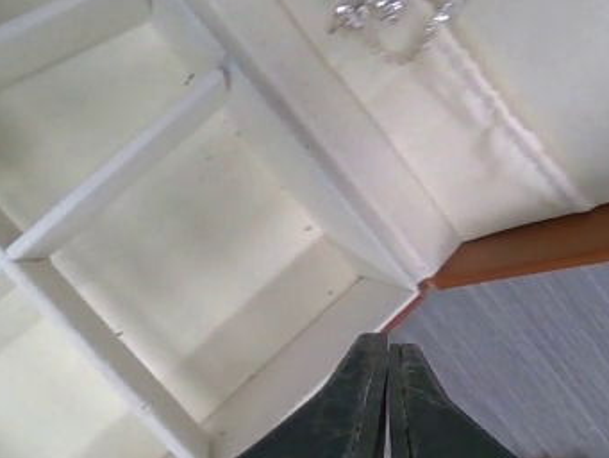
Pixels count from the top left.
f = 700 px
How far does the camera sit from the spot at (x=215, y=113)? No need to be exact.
It's 0.25 m away.
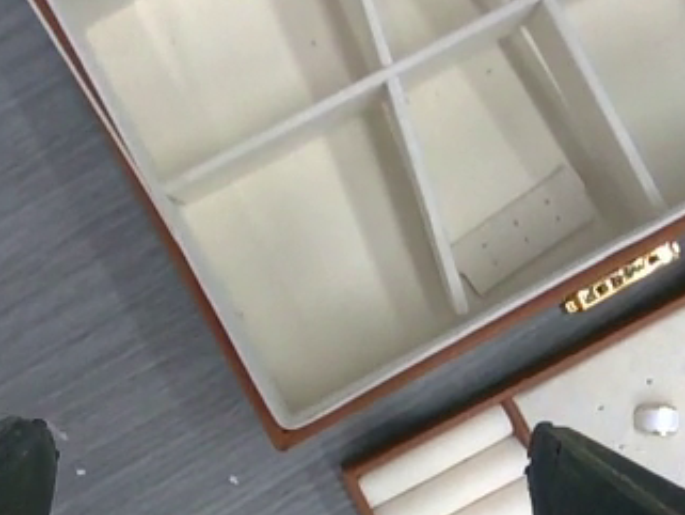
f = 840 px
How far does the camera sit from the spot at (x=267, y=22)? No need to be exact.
It's 0.31 m away.
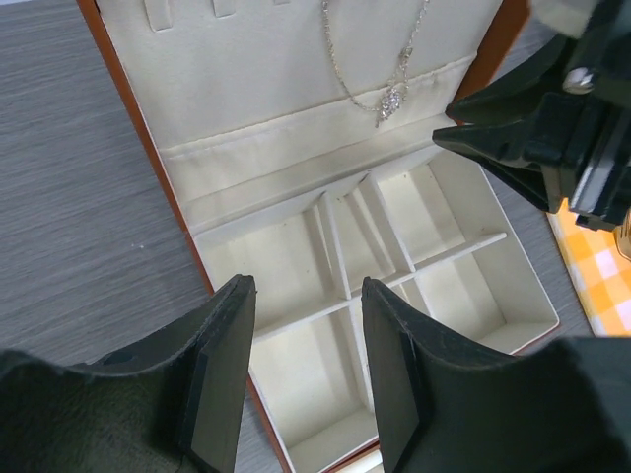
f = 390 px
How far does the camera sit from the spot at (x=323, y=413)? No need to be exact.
It's 0.29 m away.
